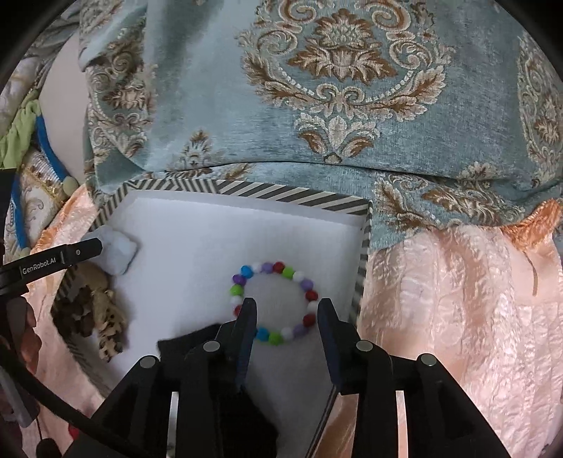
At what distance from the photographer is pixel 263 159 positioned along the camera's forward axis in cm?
22.0

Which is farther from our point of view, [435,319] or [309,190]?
[309,190]

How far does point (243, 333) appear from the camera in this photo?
0.085m

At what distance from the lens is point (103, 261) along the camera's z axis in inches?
7.22

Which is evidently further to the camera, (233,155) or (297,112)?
(233,155)

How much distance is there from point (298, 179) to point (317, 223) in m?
0.053

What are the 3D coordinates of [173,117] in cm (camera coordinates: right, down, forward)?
(-14.7, -17.7, 22.4)

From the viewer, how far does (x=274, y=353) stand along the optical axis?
14.2cm

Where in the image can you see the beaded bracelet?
(274, 303)

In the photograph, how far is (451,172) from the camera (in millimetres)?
167

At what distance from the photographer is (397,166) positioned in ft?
0.618

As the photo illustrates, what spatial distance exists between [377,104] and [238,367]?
8.97 inches

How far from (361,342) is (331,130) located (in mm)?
190

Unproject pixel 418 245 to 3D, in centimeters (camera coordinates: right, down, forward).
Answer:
(11.4, -0.4, 15.9)

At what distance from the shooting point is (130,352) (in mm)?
151

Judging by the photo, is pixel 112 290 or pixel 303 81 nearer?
pixel 303 81

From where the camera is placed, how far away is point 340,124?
0.595 feet

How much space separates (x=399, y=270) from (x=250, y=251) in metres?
0.128
